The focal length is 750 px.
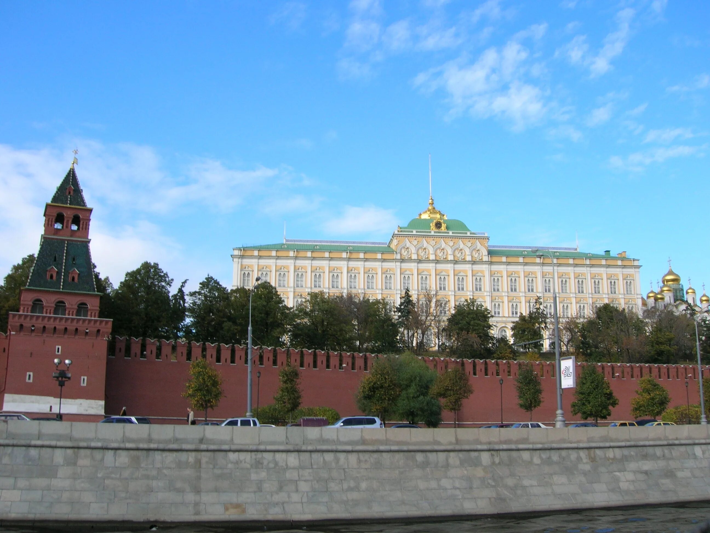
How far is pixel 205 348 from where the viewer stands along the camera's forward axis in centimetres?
4212

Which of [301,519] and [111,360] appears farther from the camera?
[111,360]

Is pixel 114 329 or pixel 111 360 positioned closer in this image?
pixel 111 360

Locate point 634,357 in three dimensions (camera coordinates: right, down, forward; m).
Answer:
(22.18, 7.20, 59.59)

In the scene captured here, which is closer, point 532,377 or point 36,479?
point 36,479

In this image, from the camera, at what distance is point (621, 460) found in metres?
23.3

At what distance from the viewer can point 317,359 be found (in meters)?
44.5

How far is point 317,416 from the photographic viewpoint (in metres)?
38.5

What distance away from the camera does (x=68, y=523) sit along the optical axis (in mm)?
18031

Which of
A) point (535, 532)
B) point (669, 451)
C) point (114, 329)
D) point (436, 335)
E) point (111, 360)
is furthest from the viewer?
point (436, 335)

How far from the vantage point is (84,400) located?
121 feet

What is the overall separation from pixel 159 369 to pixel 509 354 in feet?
92.9

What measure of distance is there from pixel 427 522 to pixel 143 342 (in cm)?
2540

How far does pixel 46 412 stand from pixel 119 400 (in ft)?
13.9

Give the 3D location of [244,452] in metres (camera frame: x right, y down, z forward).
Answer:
(-2.90, 4.89, 19.78)

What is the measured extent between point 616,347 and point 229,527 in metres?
50.0

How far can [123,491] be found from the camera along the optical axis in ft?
61.3

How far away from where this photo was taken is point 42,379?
119 feet

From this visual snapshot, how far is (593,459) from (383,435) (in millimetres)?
6860

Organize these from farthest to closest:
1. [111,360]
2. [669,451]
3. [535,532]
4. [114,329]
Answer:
[114,329] > [111,360] > [669,451] > [535,532]

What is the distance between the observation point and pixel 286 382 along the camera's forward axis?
1483 inches

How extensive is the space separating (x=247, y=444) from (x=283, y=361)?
78.5 feet

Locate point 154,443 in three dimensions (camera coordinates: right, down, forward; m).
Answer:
(-5.16, 4.54, 19.33)
